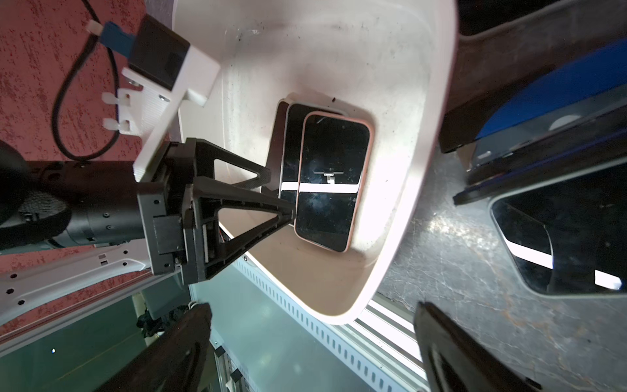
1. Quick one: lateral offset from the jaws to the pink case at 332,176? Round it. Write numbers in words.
two centimetres to the right
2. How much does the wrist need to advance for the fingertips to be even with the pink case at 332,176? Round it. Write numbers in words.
sixteen centimetres
